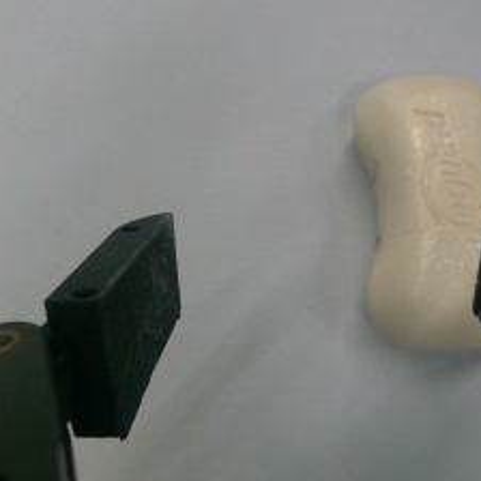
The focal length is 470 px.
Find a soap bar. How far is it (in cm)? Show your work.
Position in the image: (426, 117)
Edge pixels: (428, 78), (428, 346)
Span in the image = 346 - 78 = 268 px
Real span ~ 8.8 cm
Depth = focal length * real span / span in the image = 470 * 8.8 / 268 = 15.4 cm
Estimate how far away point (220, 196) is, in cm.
17.3
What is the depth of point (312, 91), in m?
0.18
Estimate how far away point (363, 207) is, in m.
0.17
